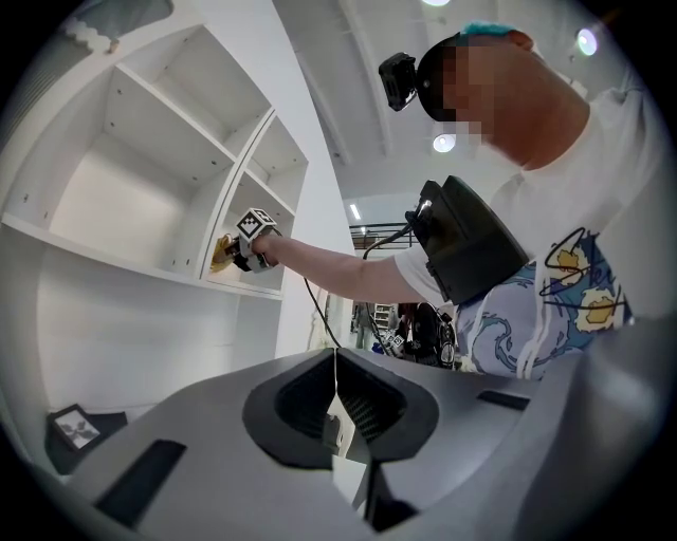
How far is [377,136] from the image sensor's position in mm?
3434

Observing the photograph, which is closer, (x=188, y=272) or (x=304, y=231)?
(x=188, y=272)

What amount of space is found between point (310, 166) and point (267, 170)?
0.230 m

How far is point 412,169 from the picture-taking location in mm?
3848

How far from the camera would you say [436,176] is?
377.4 centimetres

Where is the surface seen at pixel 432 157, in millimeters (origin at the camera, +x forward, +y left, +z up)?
(3453, -2579, 3081)

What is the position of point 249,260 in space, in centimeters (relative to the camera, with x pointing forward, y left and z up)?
(40.1, 23.9, 2.7)

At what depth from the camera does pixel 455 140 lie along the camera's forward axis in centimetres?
280.7

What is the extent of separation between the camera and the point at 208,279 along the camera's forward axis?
298 mm

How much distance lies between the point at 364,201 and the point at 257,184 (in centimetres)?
516.7

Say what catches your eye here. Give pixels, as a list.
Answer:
- black box (75, 428)

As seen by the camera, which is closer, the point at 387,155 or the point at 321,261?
the point at 321,261

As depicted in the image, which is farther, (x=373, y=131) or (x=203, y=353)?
(x=373, y=131)

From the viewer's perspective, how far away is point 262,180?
2.268ft

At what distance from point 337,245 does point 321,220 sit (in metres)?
0.474

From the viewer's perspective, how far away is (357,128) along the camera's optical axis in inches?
132.25

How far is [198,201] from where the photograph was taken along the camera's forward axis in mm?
347

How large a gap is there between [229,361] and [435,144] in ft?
17.610
